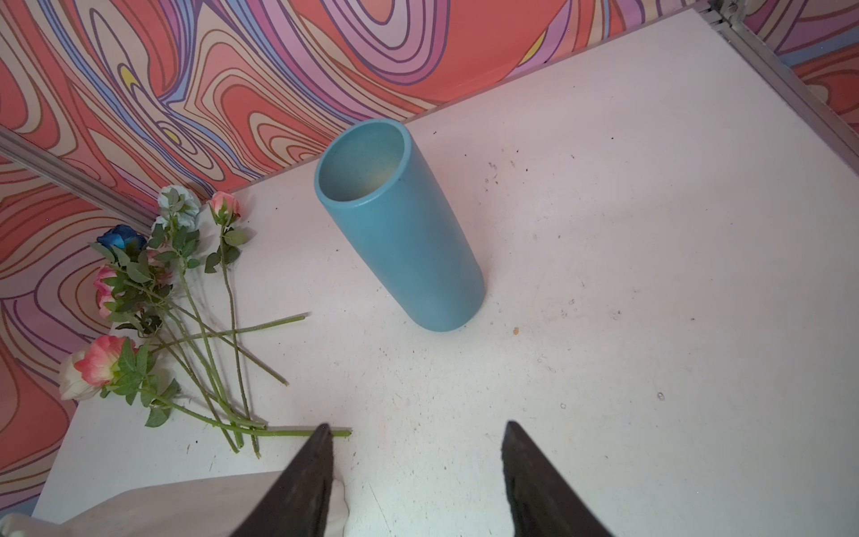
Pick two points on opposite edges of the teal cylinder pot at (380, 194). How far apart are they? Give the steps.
Physical span ≈ 21.7 cm
Opposite edges: (344, 131), (457, 327)
Span in pixels = √((457 − 344)² + (327 − 131)²) = 226 px
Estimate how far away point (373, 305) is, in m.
0.411
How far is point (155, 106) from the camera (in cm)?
55.4
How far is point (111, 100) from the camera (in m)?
0.540
